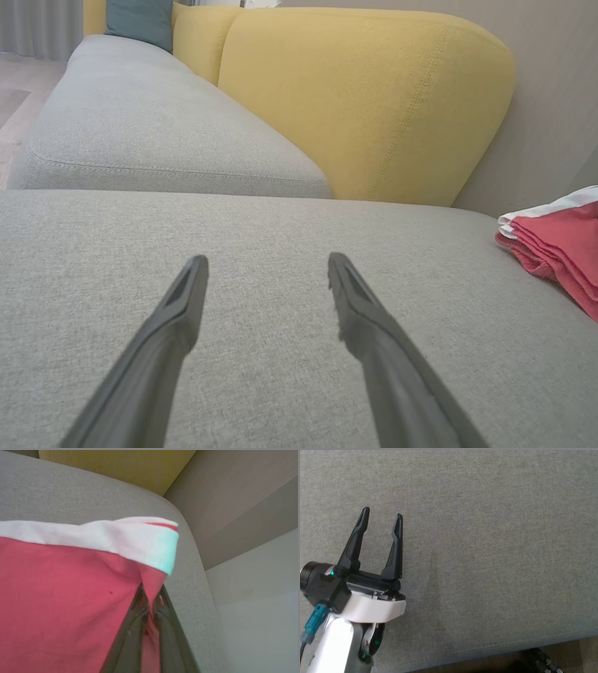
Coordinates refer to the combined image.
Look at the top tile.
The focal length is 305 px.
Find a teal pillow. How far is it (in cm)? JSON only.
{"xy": [139, 22], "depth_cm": 211.2}
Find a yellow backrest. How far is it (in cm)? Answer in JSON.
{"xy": [366, 94], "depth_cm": 61.8}
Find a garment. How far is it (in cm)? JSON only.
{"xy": [584, 262], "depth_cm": 32.5}
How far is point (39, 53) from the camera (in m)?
2.728
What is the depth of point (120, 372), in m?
0.062
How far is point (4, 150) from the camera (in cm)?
109.4
